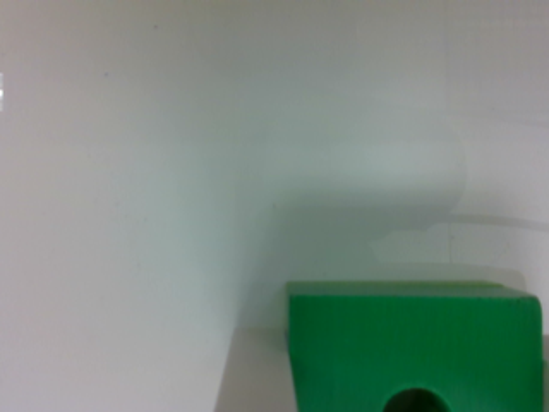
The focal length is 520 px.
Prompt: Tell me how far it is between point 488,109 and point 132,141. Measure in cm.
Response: 10.0 centimetres

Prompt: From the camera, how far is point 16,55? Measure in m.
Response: 0.148 metres

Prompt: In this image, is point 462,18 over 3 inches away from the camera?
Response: Yep

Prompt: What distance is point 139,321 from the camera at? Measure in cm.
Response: 14.7 centimetres

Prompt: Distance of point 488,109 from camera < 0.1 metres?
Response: Nope

